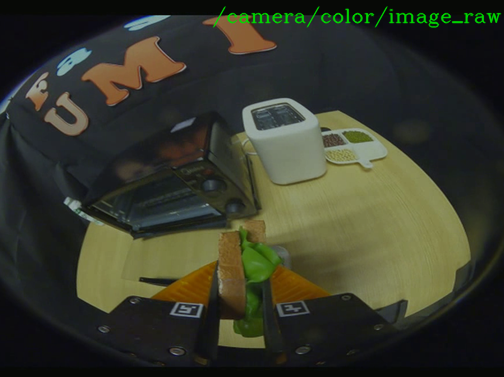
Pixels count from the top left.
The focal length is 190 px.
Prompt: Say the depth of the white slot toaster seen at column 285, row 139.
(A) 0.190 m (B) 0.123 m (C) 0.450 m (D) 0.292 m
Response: D

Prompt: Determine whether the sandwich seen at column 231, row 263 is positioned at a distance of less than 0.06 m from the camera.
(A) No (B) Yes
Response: A

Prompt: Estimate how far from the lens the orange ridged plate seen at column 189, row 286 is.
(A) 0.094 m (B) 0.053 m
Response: A

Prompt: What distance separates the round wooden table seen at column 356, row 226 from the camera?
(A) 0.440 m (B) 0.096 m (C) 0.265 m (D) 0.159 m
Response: C

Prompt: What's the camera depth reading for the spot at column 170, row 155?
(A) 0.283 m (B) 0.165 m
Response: A

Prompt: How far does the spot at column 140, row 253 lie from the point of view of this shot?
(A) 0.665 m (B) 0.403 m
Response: B

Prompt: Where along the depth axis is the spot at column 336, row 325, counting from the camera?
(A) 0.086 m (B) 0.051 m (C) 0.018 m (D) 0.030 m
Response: B

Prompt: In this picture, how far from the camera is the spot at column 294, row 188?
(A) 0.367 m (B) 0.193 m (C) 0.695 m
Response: A

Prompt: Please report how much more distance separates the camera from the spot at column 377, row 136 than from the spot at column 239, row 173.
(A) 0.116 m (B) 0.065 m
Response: B

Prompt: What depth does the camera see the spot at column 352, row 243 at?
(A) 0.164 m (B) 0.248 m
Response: B

